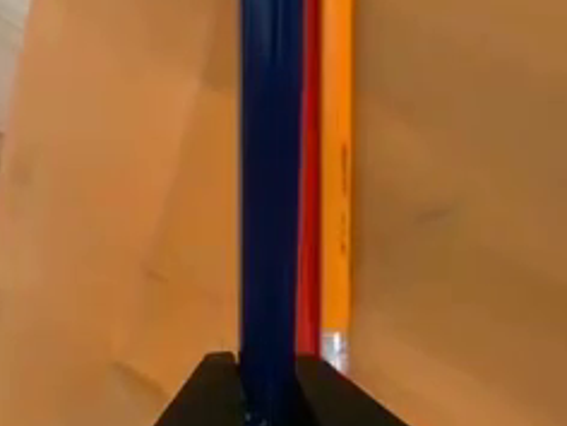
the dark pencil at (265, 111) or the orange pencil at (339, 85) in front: The dark pencil.
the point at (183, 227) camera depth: 21.5 cm.
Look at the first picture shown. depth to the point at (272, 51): 8.4 cm.
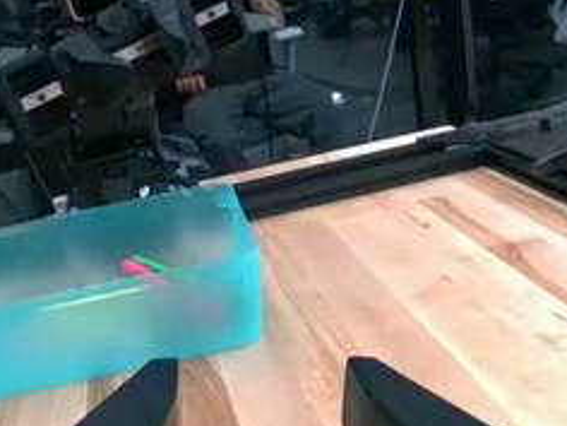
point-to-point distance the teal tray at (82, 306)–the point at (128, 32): 20.7 cm.
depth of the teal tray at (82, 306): 49.1 cm.
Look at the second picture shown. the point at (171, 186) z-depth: 75.3 cm.
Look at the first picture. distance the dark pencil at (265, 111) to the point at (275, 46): 0.7 cm.
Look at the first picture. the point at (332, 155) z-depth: 19.2 cm.
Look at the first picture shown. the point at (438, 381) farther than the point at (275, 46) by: 11.4 cm.
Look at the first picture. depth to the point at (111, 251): 22.4 cm.
